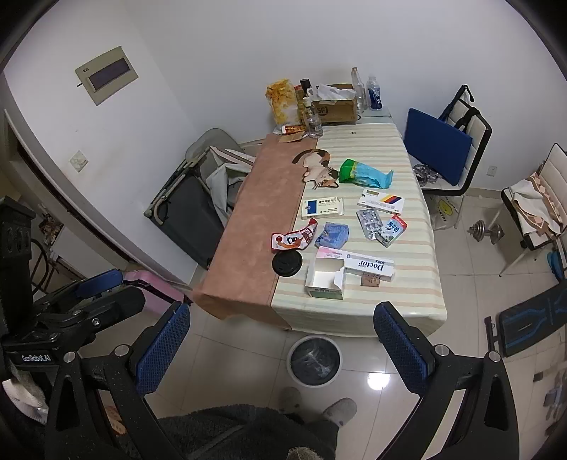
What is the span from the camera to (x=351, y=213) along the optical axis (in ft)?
2.188

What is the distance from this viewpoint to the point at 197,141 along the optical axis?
1433mm

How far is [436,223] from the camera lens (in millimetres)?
1248

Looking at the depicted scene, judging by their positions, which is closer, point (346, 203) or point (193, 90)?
point (346, 203)

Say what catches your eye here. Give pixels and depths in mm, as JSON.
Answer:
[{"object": "cardboard box", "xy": [337, 106], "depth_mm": 904}]

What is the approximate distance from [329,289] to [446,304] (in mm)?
1019

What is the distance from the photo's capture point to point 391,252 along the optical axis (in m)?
0.545

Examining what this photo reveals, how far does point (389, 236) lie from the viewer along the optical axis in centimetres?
56.1

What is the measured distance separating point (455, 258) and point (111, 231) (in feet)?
7.088

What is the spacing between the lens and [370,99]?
1012mm

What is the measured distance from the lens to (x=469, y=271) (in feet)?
3.317

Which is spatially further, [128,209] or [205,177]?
[205,177]

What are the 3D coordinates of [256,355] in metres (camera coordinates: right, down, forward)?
(-0.156, 0.731, 1.129)

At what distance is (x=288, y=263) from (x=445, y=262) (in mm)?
1145

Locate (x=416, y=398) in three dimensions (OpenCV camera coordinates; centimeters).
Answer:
(68.2, 84.1, 70.6)

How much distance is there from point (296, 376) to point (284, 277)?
55.0cm

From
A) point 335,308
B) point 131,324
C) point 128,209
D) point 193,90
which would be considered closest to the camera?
point 335,308

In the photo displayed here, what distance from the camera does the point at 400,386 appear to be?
0.784 meters
